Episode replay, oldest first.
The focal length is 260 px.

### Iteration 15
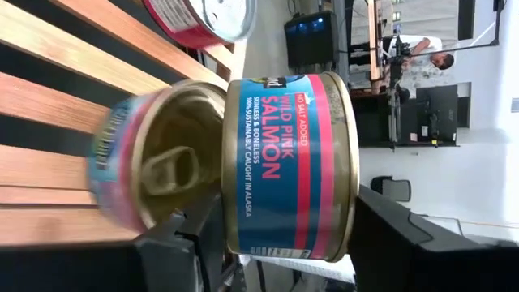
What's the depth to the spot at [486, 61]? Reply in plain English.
Maybe 2891 mm.

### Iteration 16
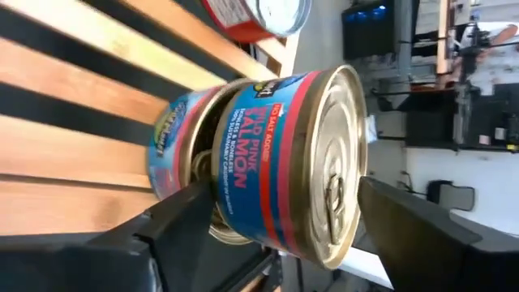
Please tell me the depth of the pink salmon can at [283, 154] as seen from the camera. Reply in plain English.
Looks like 99 mm.
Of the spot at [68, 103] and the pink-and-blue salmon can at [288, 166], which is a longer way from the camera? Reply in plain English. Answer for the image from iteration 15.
The more distant is the spot at [68, 103].
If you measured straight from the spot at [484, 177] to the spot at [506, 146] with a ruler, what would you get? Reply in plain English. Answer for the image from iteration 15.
Close to 442 mm.
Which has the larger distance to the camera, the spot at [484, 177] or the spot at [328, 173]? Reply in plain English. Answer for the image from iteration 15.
The spot at [484, 177], by depth.
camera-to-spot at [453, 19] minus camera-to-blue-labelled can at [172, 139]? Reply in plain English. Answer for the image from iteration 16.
Roughly 2119 mm farther from the camera.
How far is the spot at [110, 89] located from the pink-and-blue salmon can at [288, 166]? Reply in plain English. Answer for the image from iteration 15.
Best guess: 108 mm.
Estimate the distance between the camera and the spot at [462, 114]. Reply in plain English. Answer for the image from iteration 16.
The depth is 2215 mm.
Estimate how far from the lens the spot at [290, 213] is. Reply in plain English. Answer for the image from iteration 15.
It's 88 mm away.
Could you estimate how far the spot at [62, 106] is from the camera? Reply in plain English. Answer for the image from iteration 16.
112 mm from the camera.
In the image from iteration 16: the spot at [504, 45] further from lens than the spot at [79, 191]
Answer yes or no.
Yes.
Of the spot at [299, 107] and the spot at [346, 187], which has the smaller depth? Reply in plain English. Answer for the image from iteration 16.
The spot at [299, 107] is in front.
